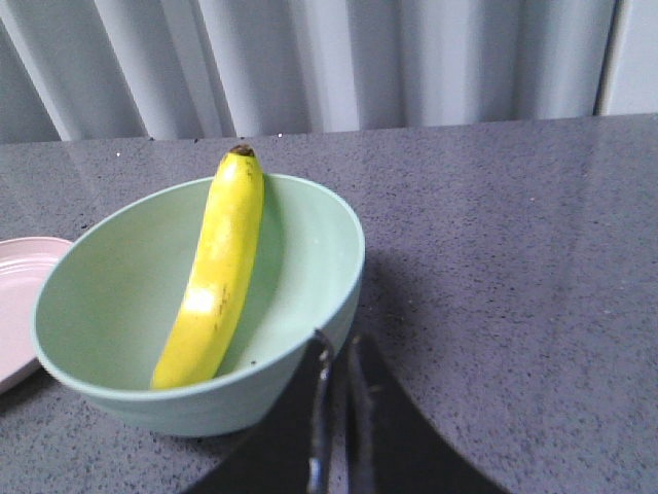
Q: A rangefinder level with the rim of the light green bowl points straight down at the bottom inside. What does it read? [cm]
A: 8.5
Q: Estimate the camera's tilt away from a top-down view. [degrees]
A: 52
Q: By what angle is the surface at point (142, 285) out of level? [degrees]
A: 63
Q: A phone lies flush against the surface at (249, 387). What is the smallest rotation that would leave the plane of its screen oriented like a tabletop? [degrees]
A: 78
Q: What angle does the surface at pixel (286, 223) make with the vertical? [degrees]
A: 17
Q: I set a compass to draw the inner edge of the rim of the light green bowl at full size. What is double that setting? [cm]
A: 18.5
